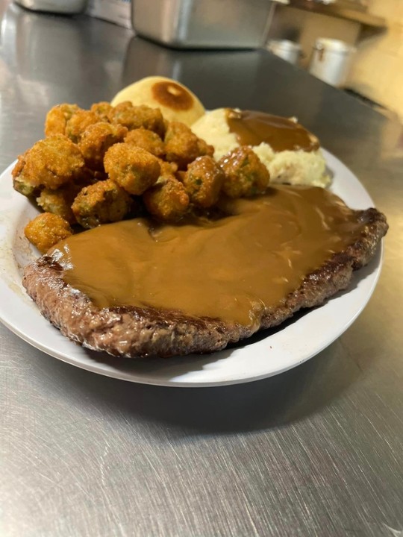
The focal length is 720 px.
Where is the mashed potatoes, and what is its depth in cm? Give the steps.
Position in the image: (271, 159)
Opposite edges: (193, 123), (329, 181)
Apparent size = √((329 − 193)² + (181 − 123)²) = 148 px
Actual size ≈ 11.5 cm
Depth = focal length × actual size / apparent size = 720 × 11.5 / 148 = 55.9 cm
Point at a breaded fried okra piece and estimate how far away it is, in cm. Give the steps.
Position in the image: (48, 164)
Opposite edges: (13, 179), (80, 151)
Apparent size = √((80 − 13)² + (179 − 151)²) = 73 px
Actual size ≈ 4.4 cm
Depth = focal length × actual size / apparent size = 720 × 4.4 / 73 = 43.4 cm
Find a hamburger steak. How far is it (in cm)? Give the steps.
Position in the image: (178, 324)
Opposite edges: (50, 321), (372, 256)
Apparent size = √((372 − 50)² + (321 − 256)²) = 328 px
Actual size ≈ 17.0 cm
Depth = focal length × actual size / apparent size = 720 × 17.0 / 328 = 37.3 cm
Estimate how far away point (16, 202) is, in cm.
44.8
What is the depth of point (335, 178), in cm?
58.0
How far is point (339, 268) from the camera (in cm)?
43.6
